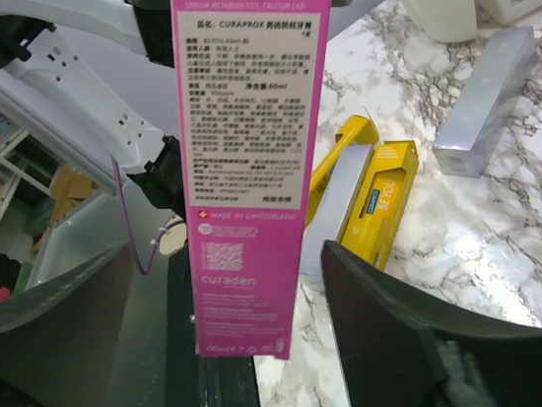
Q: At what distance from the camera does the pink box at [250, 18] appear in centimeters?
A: 9.2 centimetres, roughly.
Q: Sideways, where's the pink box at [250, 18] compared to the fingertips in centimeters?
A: Roughly 0.8 centimetres to the right for the pink box at [250, 18].
